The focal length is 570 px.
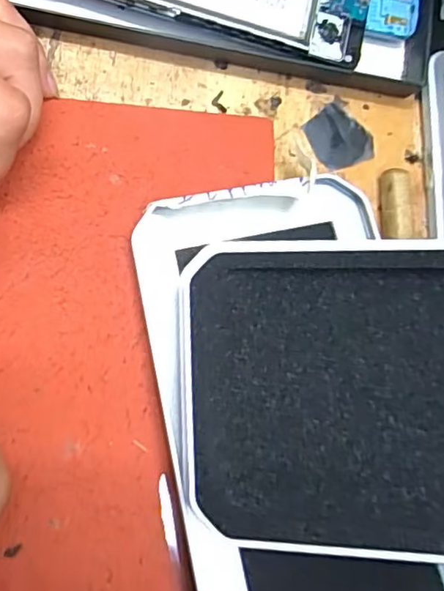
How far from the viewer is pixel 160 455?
22.0cm

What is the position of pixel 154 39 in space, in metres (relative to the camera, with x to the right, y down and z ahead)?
(-0.026, -0.104, 0.213)

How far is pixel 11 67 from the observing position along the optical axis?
17.1cm

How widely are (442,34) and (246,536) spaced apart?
0.670 ft

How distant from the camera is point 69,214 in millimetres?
210

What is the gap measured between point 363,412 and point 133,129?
12.7 cm

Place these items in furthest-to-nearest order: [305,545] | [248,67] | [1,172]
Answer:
[248,67] > [305,545] > [1,172]

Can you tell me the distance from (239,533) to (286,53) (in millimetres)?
172

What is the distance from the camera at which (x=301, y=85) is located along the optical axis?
0.24 m

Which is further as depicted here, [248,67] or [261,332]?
[248,67]

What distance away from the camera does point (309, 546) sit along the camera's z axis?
0.671 feet

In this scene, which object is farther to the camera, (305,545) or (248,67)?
(248,67)

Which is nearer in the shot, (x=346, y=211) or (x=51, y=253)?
(x=51, y=253)

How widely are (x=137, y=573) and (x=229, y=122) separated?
0.544ft

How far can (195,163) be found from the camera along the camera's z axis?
8.82 inches

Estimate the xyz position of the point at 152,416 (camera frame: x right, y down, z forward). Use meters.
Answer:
(-0.027, 0.041, 0.219)

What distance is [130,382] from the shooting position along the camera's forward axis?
217 mm

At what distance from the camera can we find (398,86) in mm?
241

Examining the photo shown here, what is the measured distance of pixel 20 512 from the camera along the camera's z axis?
20.7 centimetres

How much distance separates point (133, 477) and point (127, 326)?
5.1 centimetres

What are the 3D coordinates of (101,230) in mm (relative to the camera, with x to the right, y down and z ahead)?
(-46, -25, 214)

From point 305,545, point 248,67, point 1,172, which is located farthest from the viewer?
point 248,67

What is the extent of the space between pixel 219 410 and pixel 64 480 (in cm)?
6.0
